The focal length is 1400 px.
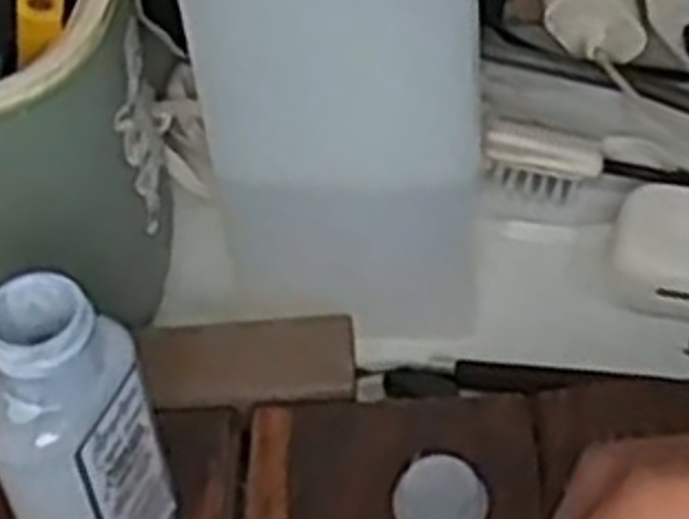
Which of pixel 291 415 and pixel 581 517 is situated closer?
pixel 581 517

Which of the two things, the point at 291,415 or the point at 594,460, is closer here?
the point at 594,460

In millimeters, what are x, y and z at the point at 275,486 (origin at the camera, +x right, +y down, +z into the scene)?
(-21, 68, 429)

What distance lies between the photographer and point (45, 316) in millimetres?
357

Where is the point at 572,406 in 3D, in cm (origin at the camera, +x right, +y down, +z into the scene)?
(7.3, 4.7, 44.7)

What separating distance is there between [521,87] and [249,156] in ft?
0.636

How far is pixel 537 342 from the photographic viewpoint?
20.14 inches

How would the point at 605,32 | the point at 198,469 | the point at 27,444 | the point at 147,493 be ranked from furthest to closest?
the point at 605,32 > the point at 198,469 > the point at 147,493 > the point at 27,444

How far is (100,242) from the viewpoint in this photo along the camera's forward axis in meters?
0.467

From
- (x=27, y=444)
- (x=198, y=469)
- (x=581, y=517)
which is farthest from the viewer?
(x=198, y=469)

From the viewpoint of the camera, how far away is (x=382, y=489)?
0.426m

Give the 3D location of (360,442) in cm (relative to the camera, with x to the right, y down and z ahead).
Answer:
(0.5, 5.6, 43.9)

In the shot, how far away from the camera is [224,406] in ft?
1.500

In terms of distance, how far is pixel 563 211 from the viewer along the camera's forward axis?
0.554 metres

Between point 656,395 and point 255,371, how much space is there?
130 mm

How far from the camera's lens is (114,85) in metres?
0.444

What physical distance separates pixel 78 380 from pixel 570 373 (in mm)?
201

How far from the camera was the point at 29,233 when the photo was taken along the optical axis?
0.443 metres

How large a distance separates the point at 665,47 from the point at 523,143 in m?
0.088

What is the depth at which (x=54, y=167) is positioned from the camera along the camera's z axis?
1.396 feet

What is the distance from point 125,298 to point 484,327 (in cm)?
13.2

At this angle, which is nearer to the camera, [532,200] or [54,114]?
[54,114]

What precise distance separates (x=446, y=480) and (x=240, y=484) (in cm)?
6.5
